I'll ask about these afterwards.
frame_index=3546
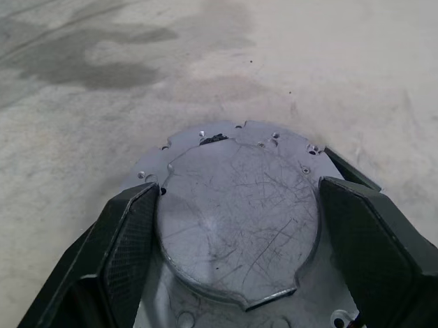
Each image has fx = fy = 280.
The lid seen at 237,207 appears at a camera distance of 9.6 cm.
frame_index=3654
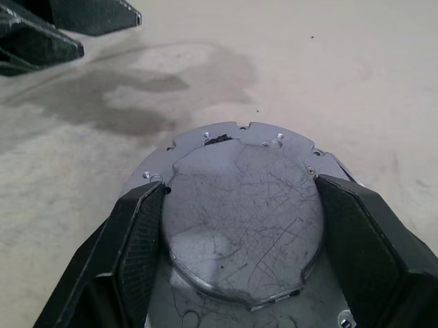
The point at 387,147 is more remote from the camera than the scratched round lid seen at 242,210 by 7.6 cm.
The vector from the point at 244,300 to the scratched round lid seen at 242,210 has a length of 2.9 cm.
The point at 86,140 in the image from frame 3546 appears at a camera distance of 16.1 cm.
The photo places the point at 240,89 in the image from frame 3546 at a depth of 17.9 cm.
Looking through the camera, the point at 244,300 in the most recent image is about 7.7 cm away.
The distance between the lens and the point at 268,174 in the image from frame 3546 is 10.4 cm.
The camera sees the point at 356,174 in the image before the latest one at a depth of 11.6 cm.
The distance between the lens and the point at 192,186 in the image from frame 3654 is 10.1 cm.
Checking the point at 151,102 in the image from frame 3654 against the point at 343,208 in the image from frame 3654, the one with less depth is the point at 343,208 in the image from frame 3654.
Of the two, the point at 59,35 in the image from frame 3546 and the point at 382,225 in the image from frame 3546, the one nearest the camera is the point at 382,225 in the image from frame 3546.
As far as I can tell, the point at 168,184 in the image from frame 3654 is 10.3 cm from the camera.
